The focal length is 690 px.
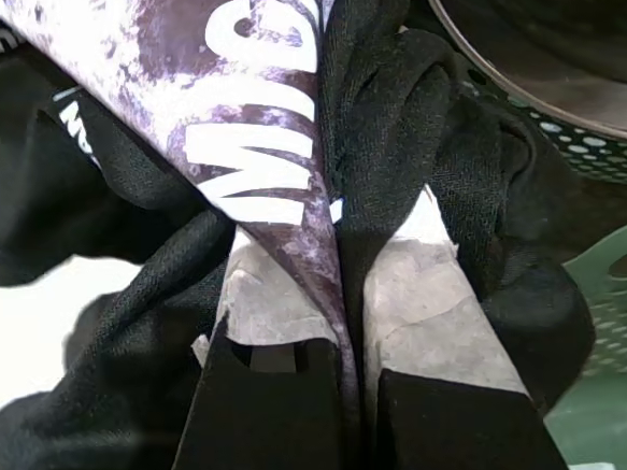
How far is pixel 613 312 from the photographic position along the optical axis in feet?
1.748

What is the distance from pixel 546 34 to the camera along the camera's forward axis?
380mm

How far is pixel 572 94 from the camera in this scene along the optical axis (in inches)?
16.40

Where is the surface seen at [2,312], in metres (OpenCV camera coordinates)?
(-0.312, 0.077, 0.695)

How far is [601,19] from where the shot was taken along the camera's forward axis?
0.374 m

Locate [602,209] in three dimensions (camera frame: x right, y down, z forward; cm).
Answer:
(21.0, -2.0, 52.6)

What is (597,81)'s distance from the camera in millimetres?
413

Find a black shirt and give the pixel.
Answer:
[225, 73]

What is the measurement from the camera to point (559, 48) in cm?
39.0

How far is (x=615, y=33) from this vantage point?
0.384 m

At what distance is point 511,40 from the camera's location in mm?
380
